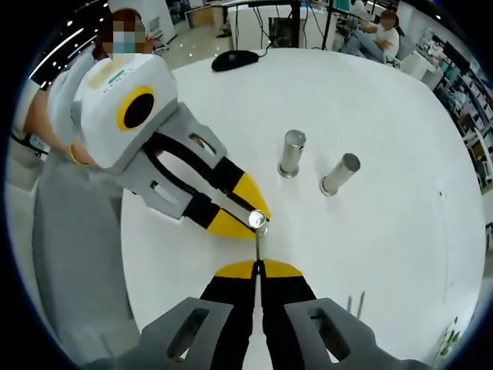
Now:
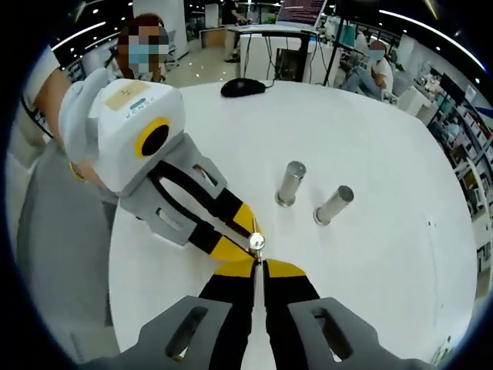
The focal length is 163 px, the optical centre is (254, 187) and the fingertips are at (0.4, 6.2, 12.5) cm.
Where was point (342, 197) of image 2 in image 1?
[348, 166]
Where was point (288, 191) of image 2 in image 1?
[290, 162]
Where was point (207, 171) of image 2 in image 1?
[206, 140]
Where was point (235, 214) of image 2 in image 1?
[235, 185]
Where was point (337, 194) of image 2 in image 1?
[342, 163]
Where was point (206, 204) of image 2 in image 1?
[205, 175]
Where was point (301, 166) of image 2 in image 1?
[301, 135]
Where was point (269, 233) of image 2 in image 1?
[273, 205]
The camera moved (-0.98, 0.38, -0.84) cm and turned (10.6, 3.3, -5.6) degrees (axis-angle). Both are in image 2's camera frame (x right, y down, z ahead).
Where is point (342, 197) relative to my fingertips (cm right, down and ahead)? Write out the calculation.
In image 1: (348, 166)
Lens distortion: too large to triangulate
Estimated depth ≈ 14.3 cm
Right of the camera ≈ 8.6 cm
Down from the camera ≈ 1.0 cm
Offset = (right, down, depth) - fingertips = (8.6, 1.0, 14.3) - (0.4, 6.2, 12.5) = (8.2, -5.2, 1.8) cm
Between the fingers? no
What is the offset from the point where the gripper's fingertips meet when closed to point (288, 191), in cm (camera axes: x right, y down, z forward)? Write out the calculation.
In image 1: (290, 162)
Lens distortion: small
Corrected for the turn = (290, 162) rotated by (-10.6, -3.3, 5.6) degrees = (281, 196)
Disparity in x = 281 - 288 = -7 px, too small to triangulate
Estimated depth ≈ 18.1 cm
Right of the camera = (x - centre x) * depth / focal length = (288 - 254) * 18.1 / 163 = 3.8 cm
Down from the camera = (y - centre y) * depth / focal length = (191 - 187) * 18.1 / 163 = 0.4 cm
Offset = (right, down, depth) - fingertips = (3.8, 0.4, 18.1) - (0.4, 6.2, 12.5) = (3.4, -5.8, 5.6) cm
Between the fingers? no
